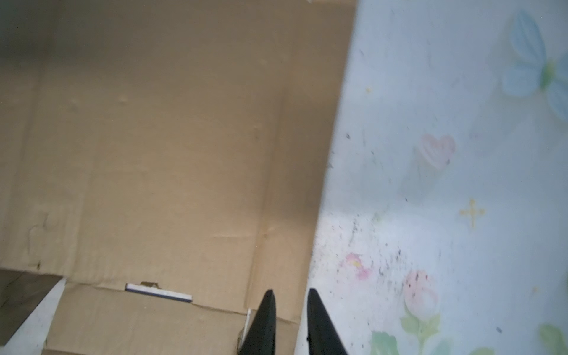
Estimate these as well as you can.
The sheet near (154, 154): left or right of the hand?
left
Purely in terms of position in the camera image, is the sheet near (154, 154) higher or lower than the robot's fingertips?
higher
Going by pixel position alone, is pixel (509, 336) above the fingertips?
no
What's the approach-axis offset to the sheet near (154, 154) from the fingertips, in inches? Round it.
4
